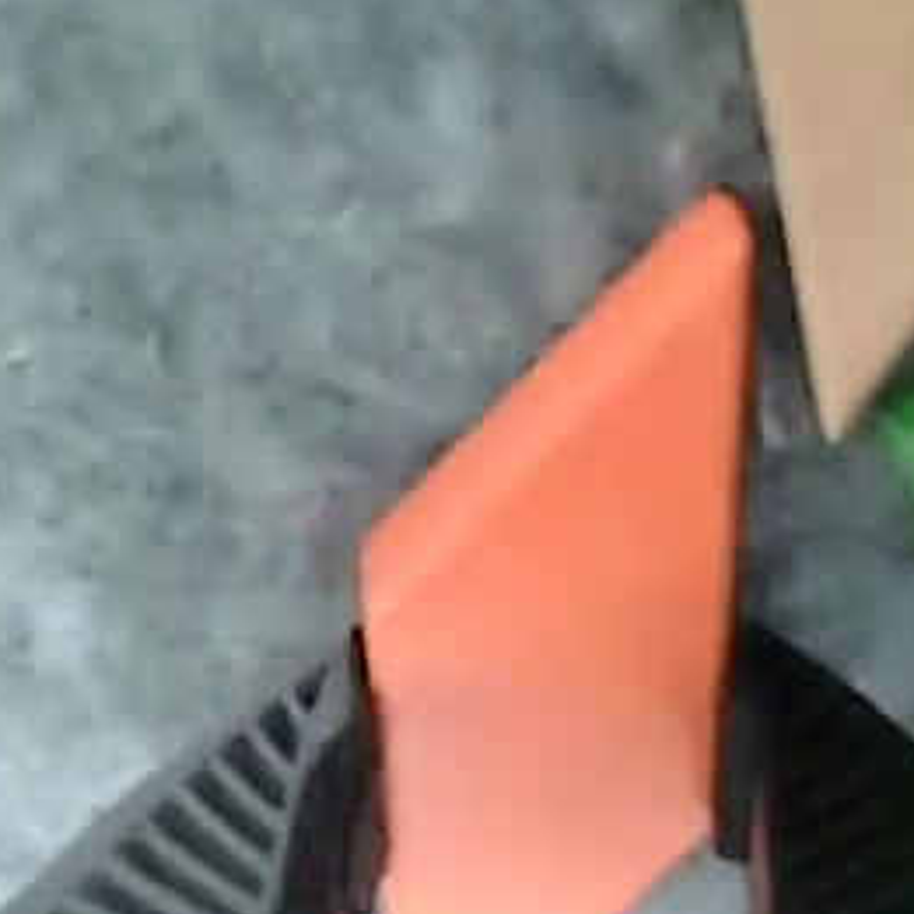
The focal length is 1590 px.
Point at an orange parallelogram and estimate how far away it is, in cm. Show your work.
Pixel: (551, 649)
Edges: (362, 625), (725, 656)
Span in pixels = √((725 − 362)² + (656 − 625)²) = 364 px
Actual span ≈ 2.5 cm
Depth = focal length × actual span / span in pixels = 1590 × 2.5 / 364 = 10.9 cm
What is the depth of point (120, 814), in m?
0.100
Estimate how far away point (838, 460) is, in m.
0.113
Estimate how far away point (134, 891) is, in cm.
9.4
